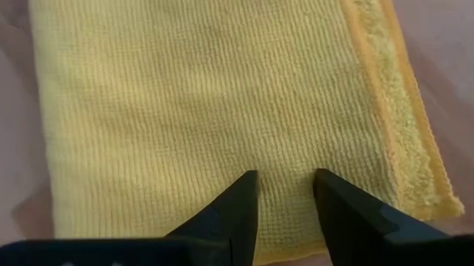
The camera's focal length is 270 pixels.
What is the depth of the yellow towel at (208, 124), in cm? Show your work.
Actual size: about 16.6 cm
Edge pixels: (44, 124), (427, 124)
Size in the image = 427 - 44 = 383 px
Depth = focal length * actual size / size in the image = 270 * 16.6 / 383 = 11.7 cm
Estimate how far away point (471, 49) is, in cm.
11.5
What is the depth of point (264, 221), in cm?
10.6
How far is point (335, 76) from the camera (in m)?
0.115
